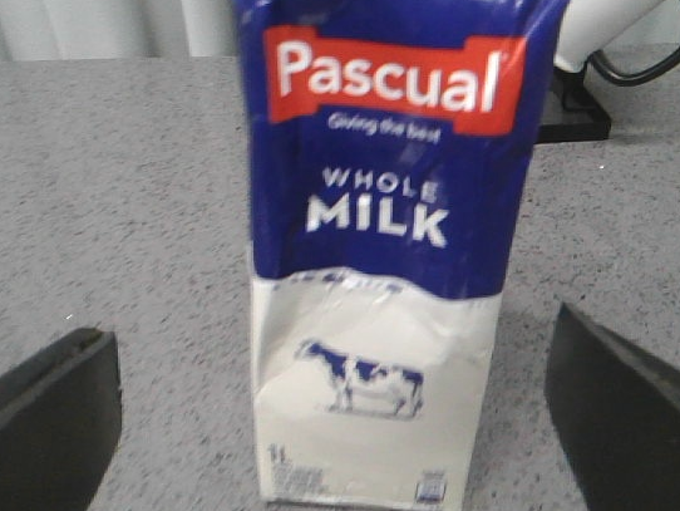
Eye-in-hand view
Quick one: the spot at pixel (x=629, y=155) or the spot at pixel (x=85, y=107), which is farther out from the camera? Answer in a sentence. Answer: The spot at pixel (x=85, y=107) is further.
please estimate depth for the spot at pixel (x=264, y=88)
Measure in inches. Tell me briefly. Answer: Roughly 5.2 inches.
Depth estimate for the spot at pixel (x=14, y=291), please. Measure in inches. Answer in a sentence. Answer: I'd estimate 12.9 inches.
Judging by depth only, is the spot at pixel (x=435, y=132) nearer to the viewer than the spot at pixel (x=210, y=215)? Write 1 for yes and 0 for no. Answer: 1
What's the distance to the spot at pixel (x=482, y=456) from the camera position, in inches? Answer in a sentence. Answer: It's about 9.9 inches away.
